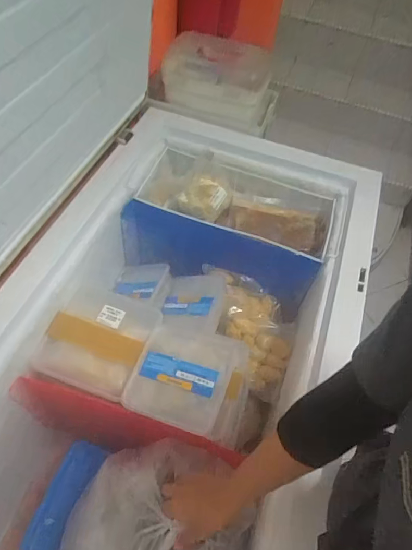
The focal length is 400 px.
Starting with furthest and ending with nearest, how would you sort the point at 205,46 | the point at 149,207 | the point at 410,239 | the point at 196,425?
the point at 410,239 > the point at 205,46 > the point at 149,207 > the point at 196,425

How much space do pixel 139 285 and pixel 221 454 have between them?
0.47m

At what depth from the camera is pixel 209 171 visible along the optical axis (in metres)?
1.02

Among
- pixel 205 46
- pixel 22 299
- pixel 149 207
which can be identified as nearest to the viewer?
pixel 22 299

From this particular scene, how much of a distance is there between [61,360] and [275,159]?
2.279ft

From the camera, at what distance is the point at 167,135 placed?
1.06 m

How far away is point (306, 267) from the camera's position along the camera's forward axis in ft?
2.96

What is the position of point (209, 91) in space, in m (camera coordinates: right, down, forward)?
(0.007, -0.465, 1.030)

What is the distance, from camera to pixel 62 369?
749 mm

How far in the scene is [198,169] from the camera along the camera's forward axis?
101.7 cm

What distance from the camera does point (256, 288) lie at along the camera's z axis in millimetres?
1018

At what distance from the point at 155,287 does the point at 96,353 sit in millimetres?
225

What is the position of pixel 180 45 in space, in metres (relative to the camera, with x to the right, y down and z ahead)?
(-0.066, -0.582, 1.030)

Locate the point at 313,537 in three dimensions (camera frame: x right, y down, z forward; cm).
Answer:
(16.3, 39.7, 59.6)

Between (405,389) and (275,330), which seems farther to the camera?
(275,330)

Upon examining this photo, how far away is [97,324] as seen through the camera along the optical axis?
0.77 m

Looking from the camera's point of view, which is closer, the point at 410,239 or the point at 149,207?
the point at 149,207

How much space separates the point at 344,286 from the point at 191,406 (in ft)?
1.25

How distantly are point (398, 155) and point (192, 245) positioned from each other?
1351mm

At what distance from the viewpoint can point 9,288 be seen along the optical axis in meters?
0.84

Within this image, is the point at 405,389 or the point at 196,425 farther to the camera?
the point at 196,425

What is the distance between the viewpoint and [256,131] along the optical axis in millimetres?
1064

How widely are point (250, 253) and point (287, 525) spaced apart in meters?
0.56
